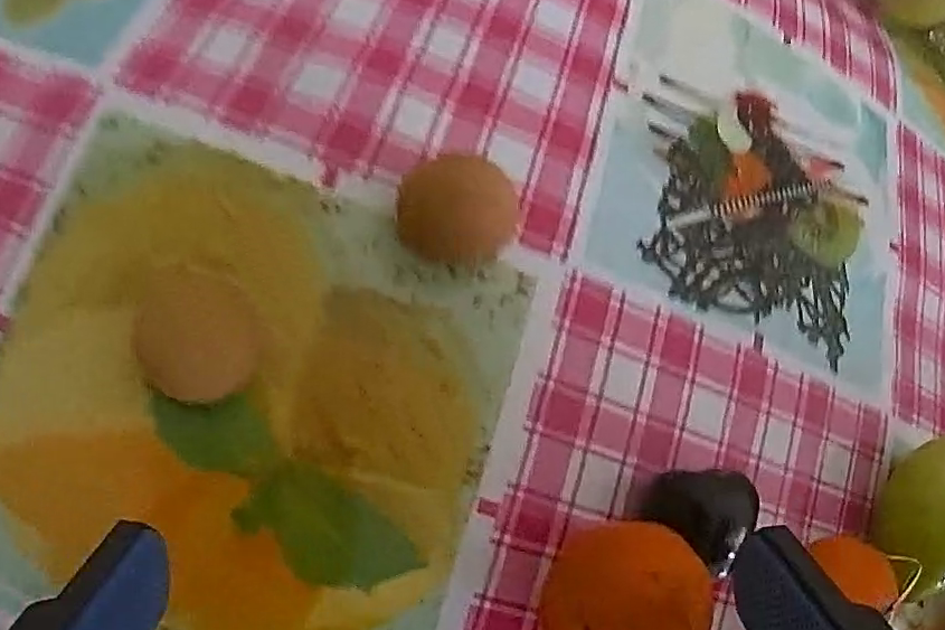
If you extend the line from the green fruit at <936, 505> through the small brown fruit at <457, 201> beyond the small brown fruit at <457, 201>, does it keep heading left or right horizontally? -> left
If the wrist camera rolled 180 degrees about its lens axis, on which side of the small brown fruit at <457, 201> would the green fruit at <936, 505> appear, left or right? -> left
